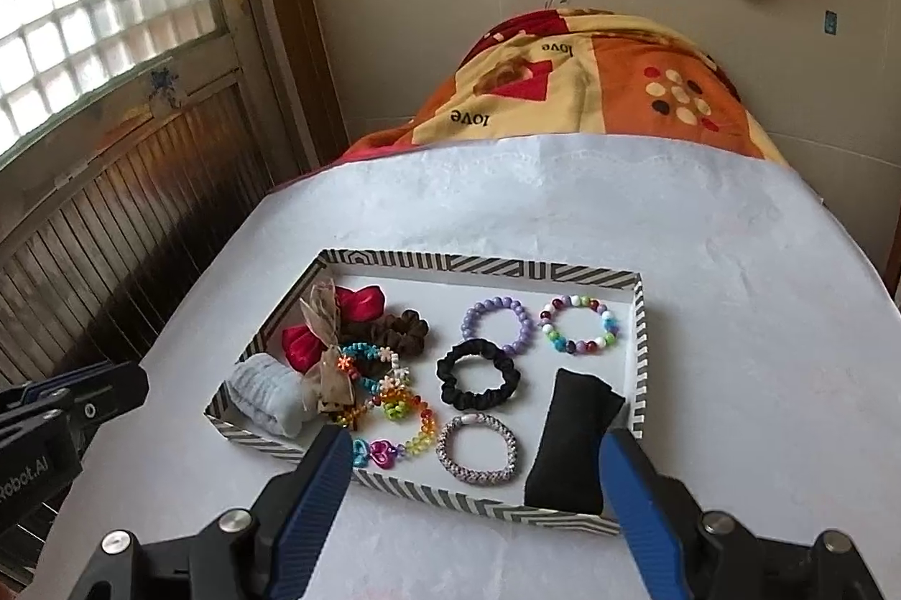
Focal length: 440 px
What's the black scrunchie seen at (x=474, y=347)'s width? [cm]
It measures about 6.3 cm.

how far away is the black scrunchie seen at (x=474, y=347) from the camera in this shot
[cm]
That's 35.8 cm.

